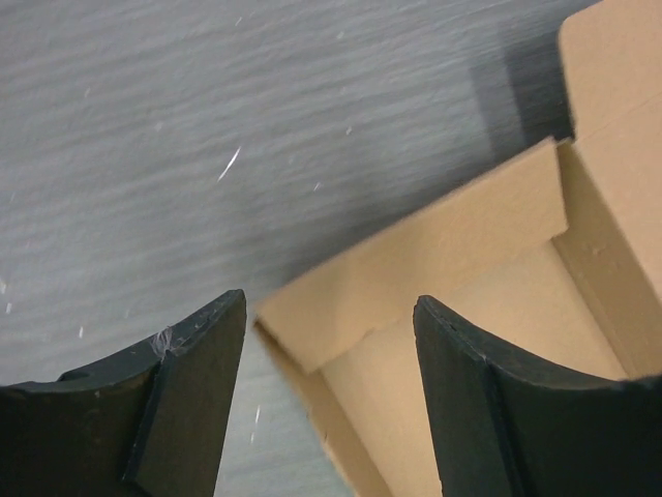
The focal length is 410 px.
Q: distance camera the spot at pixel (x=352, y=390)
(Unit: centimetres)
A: About 27.6 cm.
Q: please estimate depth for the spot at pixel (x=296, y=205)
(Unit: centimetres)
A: About 27.2 cm.
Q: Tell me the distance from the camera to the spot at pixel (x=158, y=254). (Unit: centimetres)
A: About 27.9 cm.
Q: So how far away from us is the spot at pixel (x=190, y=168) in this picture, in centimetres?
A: About 27.5 cm.
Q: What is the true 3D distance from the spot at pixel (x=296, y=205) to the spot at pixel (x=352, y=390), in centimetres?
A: About 13.1 cm.
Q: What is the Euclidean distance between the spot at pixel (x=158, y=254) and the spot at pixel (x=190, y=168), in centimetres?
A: About 6.3 cm.
